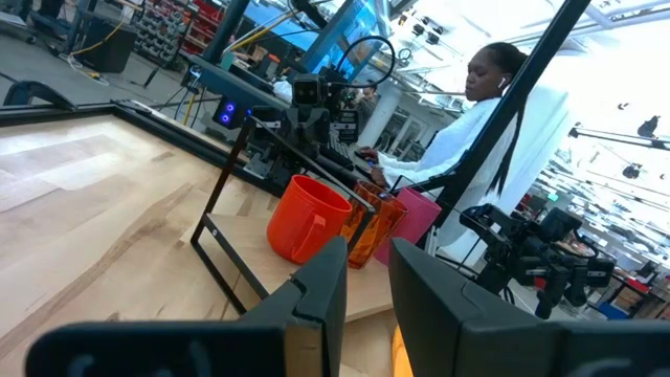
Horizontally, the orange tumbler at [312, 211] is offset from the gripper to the left.
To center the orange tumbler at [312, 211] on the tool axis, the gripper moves 39 mm left and 93 mm down.
